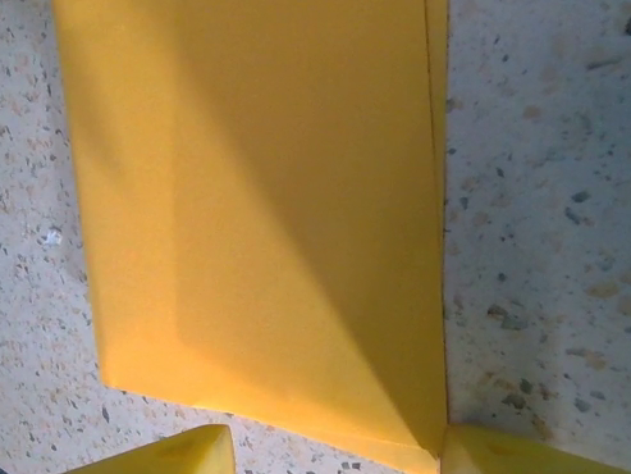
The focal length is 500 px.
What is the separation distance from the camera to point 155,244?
122 mm

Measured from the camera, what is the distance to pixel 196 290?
0.387ft

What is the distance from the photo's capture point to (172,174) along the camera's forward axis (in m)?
0.11

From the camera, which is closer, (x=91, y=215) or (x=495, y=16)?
(x=495, y=16)

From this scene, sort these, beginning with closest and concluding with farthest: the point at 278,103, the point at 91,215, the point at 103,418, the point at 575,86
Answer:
the point at 575,86 < the point at 278,103 < the point at 91,215 < the point at 103,418

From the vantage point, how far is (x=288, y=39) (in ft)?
0.30

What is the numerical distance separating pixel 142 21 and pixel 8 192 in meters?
0.09

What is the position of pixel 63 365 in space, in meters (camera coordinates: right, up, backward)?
(-0.086, -0.044, -0.170)

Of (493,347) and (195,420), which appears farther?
(195,420)

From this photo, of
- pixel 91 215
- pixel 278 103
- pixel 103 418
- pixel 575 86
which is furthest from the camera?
pixel 103 418

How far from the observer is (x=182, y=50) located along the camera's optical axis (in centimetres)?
10.5

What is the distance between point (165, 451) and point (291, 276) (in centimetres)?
4.0

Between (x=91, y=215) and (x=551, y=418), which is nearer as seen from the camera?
(x=551, y=418)

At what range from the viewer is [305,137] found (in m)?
0.09

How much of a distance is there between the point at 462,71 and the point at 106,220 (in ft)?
0.31

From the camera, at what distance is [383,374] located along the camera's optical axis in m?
0.09

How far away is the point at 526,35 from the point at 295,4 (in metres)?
0.04

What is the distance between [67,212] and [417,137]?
11.0cm

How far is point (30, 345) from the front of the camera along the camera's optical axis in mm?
181

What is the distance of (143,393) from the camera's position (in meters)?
0.14

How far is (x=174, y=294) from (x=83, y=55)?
0.06 metres

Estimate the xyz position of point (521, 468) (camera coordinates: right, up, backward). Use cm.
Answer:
(3.0, -3.4, -7.0)

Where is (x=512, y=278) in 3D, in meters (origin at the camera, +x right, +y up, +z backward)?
(0.031, -0.007, -0.078)
